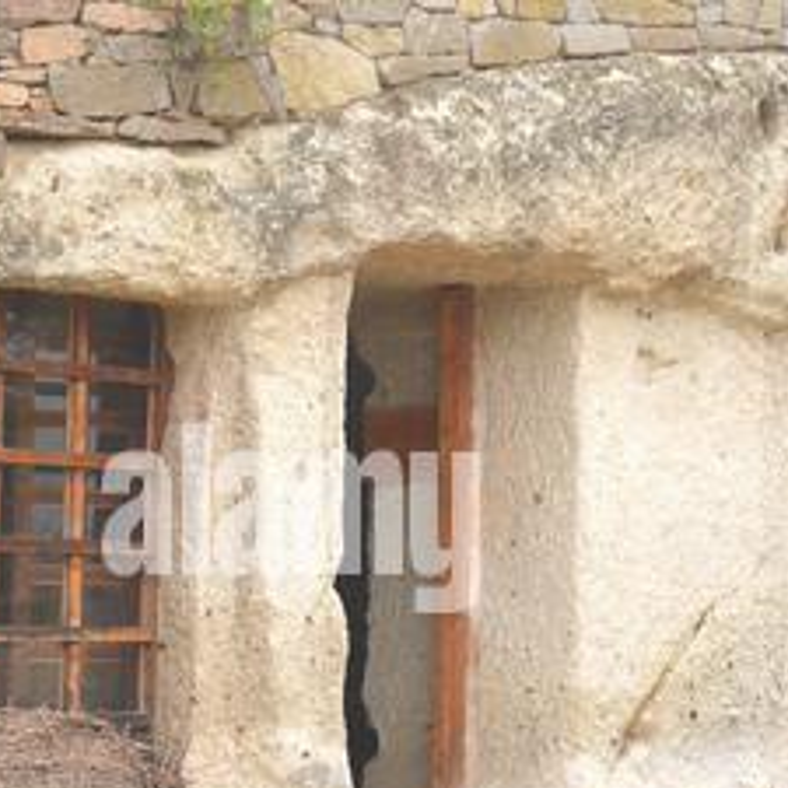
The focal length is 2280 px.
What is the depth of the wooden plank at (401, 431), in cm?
835.9
